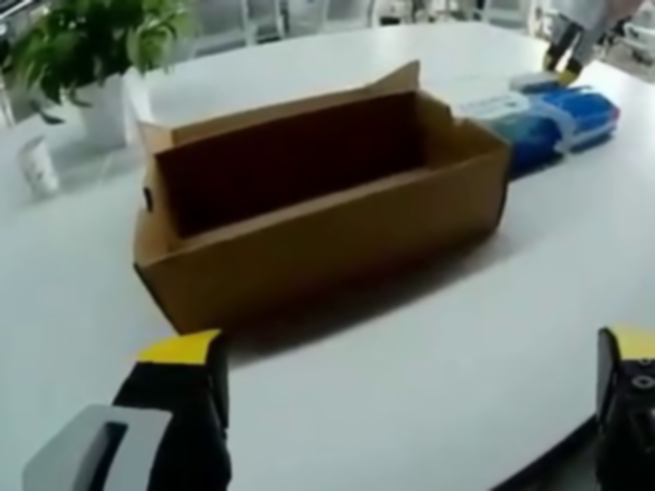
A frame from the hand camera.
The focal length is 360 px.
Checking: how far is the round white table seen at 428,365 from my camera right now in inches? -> About 9.1 inches.
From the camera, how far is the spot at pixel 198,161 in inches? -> About 13.0 inches.
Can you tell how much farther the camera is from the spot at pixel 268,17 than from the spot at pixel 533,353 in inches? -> About 96.6 inches.
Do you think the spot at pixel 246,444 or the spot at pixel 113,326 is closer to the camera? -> The spot at pixel 246,444.
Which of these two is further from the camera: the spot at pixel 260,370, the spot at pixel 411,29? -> The spot at pixel 411,29.
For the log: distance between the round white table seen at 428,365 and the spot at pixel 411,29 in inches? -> About 43.7 inches.
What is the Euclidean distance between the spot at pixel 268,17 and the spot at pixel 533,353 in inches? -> About 128.0 inches.
